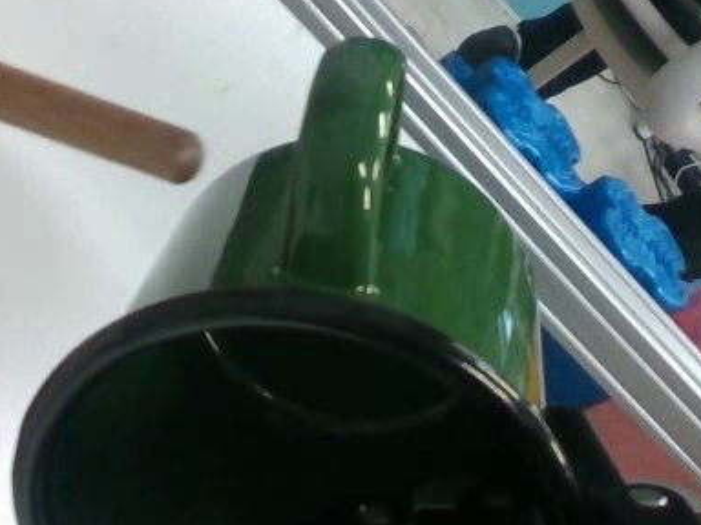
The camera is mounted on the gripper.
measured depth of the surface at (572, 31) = 166.4 cm
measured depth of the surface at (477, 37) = 170.0 cm
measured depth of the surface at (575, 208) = 97.9 cm
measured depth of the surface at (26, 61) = 44.6 cm
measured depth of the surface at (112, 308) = 40.9 cm
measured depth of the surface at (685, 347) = 93.9 cm
